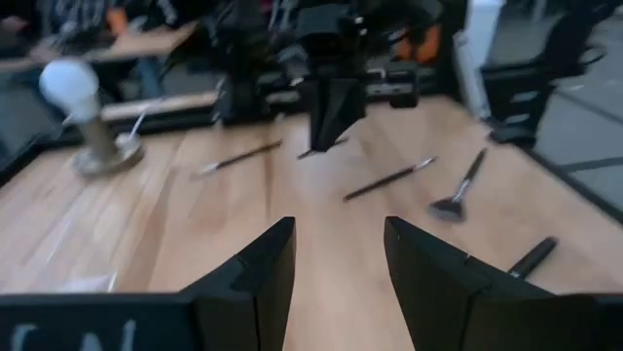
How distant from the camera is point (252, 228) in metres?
0.336

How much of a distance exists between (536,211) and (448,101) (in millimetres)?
286

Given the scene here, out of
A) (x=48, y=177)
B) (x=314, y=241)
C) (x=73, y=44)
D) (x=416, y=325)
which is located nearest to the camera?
(x=416, y=325)

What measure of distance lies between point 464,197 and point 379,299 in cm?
16.6

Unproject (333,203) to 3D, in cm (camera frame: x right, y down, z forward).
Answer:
(2.2, 2.8, 35.8)

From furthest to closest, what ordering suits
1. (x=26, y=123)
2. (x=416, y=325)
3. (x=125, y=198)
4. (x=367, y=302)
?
(x=26, y=123) → (x=125, y=198) → (x=367, y=302) → (x=416, y=325)

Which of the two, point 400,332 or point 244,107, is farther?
point 244,107

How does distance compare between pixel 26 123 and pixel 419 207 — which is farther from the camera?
pixel 26 123

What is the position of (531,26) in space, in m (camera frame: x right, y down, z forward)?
(2.415, -1.686, 3.472)

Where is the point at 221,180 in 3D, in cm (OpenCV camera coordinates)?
(-12.2, 0.3, 41.4)

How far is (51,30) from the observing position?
6.199 feet

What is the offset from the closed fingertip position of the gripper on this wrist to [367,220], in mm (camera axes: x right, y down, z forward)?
(46, 25, 220)

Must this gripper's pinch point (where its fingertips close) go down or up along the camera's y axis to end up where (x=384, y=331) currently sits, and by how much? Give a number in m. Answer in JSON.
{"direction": "down", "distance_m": 0.095}

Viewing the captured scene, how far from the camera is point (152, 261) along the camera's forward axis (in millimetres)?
310

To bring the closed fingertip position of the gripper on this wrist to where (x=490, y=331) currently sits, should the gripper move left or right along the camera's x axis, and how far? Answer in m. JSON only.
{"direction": "right", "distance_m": 0.020}

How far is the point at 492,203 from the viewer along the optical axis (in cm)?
33.4

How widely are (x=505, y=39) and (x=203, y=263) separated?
12.604 feet

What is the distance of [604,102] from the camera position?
7.213 feet

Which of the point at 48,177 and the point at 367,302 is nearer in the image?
the point at 367,302

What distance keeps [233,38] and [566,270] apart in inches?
19.33

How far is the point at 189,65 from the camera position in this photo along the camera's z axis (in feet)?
5.774

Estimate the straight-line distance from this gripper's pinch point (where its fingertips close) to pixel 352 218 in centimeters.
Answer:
22.8

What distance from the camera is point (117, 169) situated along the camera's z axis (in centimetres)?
45.1

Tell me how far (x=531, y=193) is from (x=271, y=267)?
0.369 meters

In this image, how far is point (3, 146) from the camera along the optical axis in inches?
83.52

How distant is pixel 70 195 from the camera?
0.419 metres

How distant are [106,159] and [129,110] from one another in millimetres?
206
